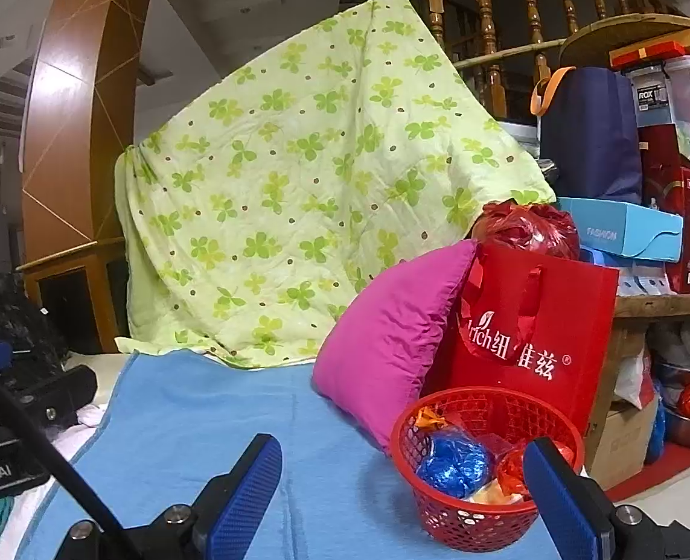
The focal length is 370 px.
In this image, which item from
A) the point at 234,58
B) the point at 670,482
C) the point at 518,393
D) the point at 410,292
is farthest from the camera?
the point at 234,58

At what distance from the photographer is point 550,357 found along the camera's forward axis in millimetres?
454

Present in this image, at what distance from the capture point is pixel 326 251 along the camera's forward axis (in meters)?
1.302

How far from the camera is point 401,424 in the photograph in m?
0.441

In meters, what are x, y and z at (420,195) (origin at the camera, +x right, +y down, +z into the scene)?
(0.191, -0.224, 0.946)

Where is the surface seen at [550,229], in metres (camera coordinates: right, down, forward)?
(0.382, -0.108, 0.623)

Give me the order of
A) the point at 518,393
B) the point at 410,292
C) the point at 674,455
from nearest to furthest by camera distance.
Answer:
1. the point at 518,393
2. the point at 410,292
3. the point at 674,455

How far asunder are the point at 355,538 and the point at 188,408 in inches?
22.18

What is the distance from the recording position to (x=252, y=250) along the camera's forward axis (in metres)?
1.293

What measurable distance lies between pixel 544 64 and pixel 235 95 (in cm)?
136.1

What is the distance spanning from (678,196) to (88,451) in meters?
1.473

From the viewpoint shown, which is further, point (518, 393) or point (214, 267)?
point (214, 267)

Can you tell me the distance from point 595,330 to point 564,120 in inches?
23.54

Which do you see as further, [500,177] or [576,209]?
[500,177]

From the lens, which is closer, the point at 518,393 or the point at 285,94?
the point at 518,393

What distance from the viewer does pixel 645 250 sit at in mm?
582

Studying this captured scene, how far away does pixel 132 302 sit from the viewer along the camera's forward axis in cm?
127.6

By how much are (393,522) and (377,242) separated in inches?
31.68

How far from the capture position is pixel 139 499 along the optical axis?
48.8 centimetres

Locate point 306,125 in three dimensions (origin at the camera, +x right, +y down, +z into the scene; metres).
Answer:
(-0.152, -0.570, 1.287)

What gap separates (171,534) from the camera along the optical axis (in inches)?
2.76

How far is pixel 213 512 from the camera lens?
3.12 inches

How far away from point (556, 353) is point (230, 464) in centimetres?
57.3
